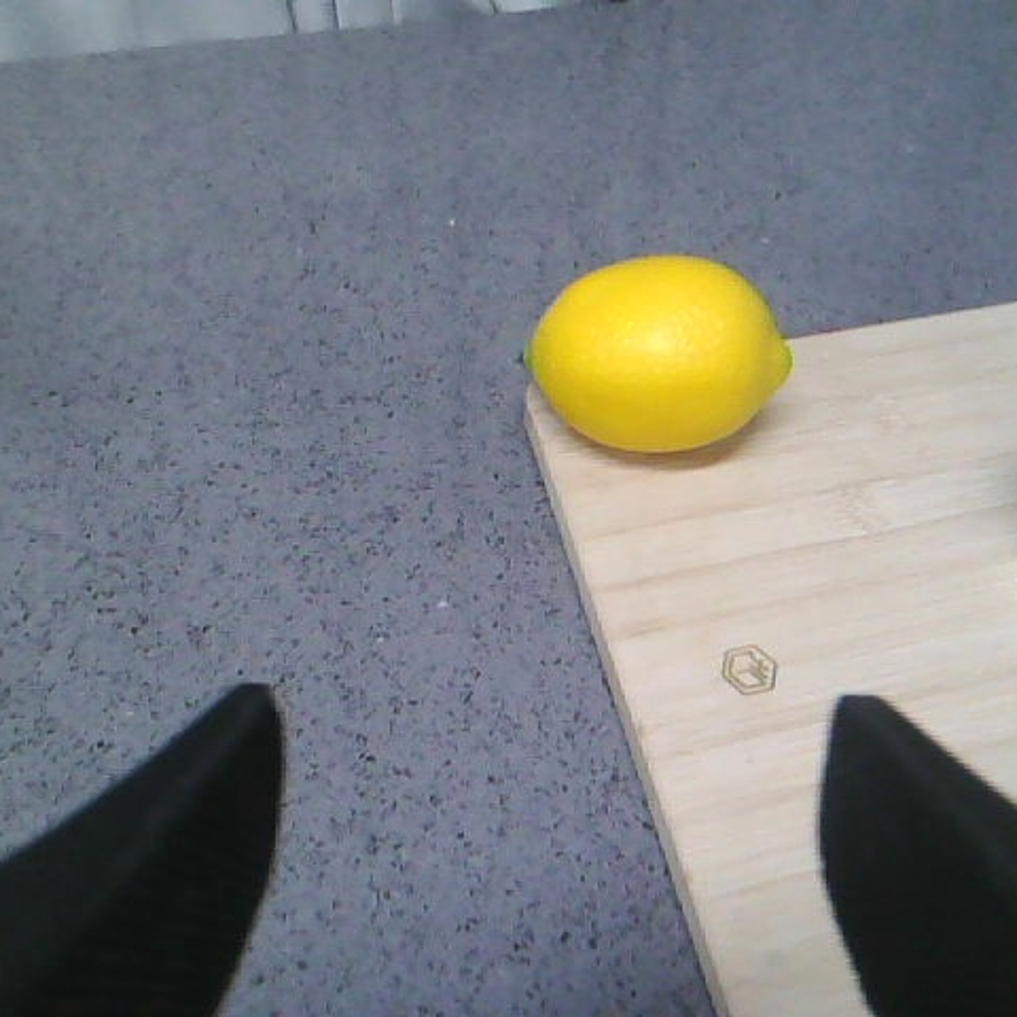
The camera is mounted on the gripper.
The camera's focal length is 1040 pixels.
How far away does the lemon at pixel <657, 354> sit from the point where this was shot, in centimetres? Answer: 33.4 cm.
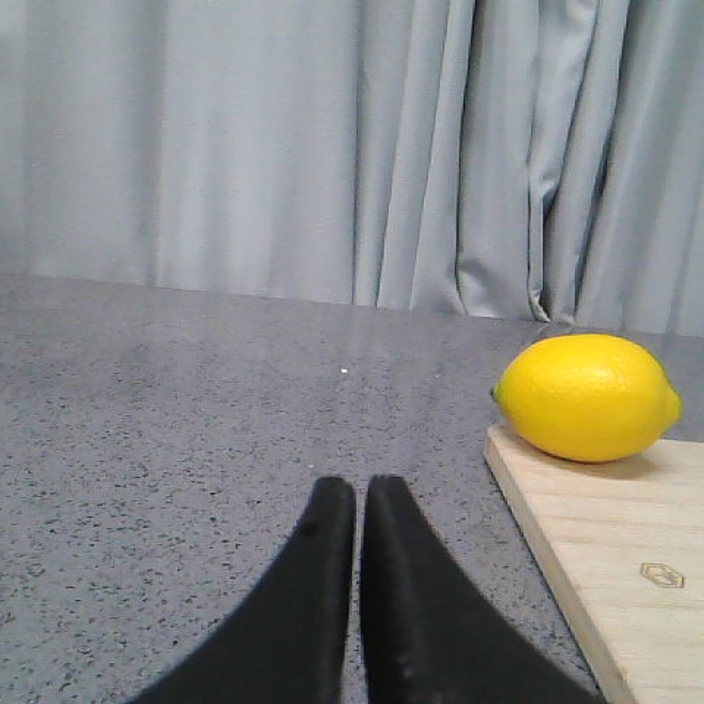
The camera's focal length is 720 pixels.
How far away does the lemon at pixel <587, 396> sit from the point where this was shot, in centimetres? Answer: 35.4 cm.
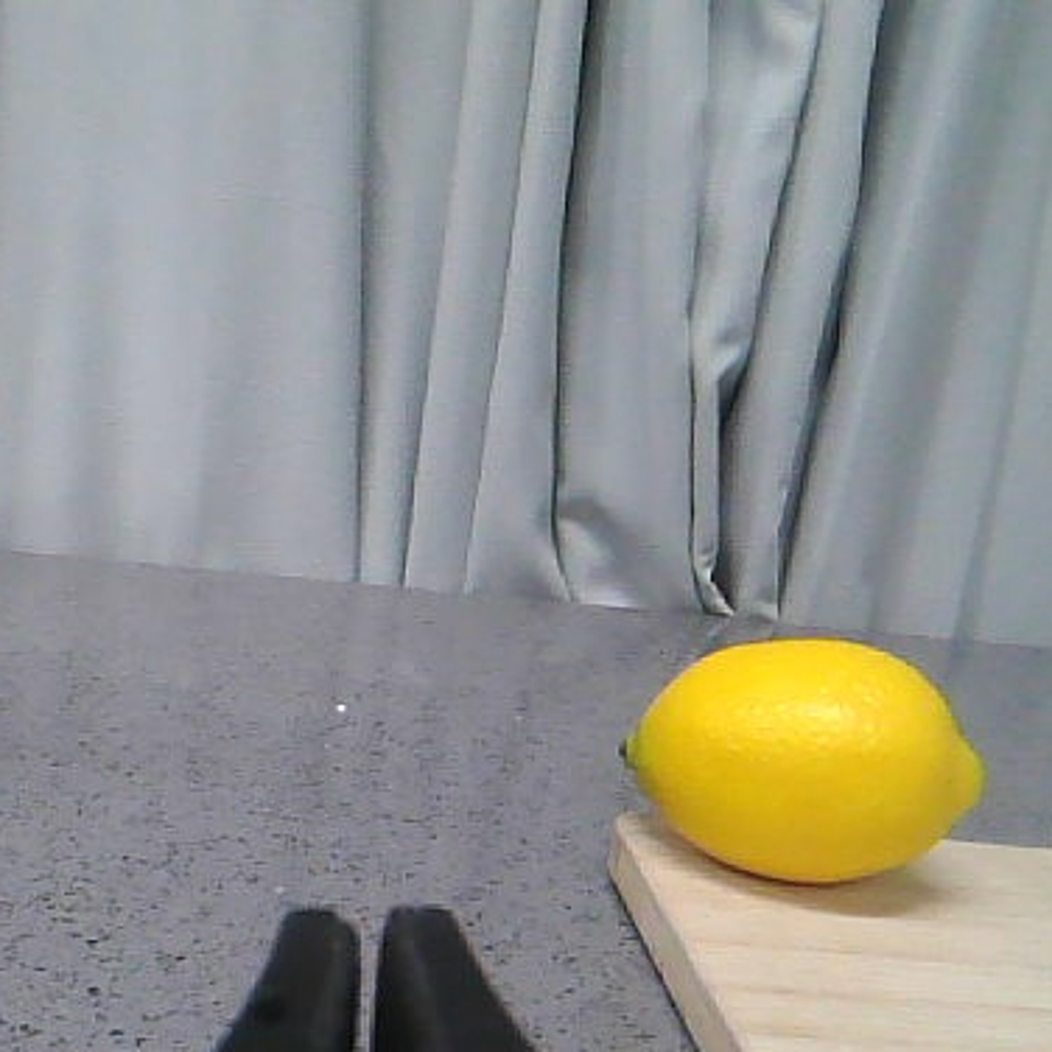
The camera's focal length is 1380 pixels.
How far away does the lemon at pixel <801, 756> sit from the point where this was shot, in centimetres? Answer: 35.5 cm.
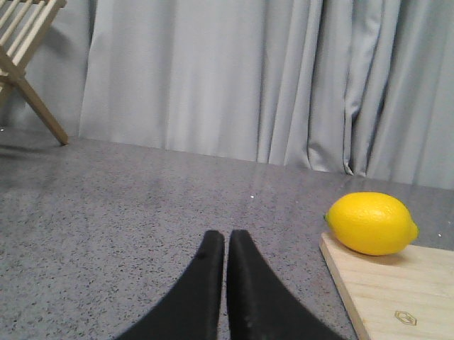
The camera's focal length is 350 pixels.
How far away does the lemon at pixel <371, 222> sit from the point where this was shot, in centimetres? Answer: 35.7 cm.
